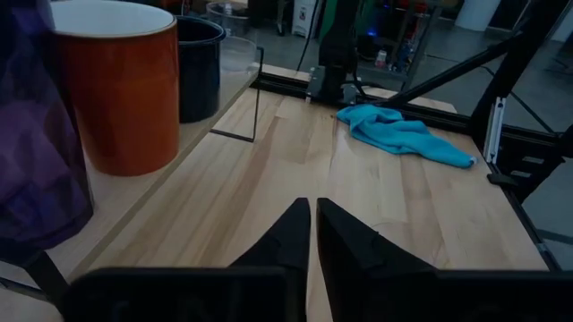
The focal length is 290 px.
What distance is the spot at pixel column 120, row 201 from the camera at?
22.4cm

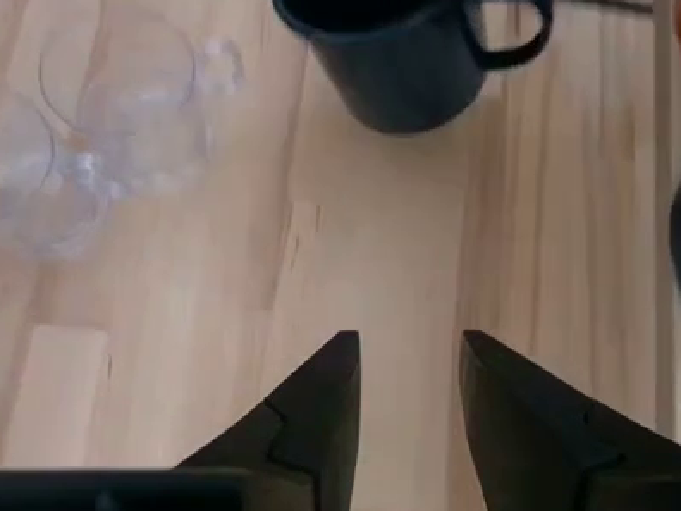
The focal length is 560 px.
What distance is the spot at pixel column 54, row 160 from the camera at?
34.6cm

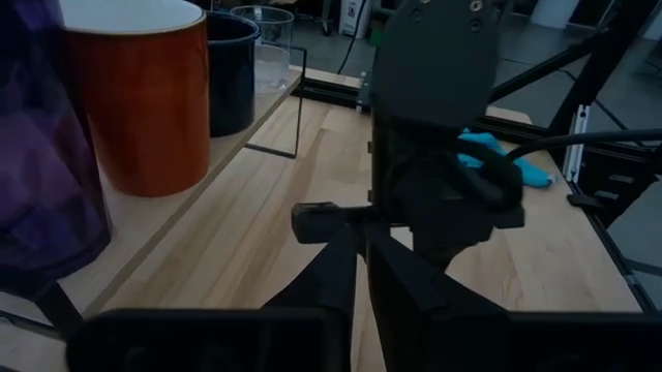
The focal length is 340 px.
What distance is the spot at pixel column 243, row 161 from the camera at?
54.3cm

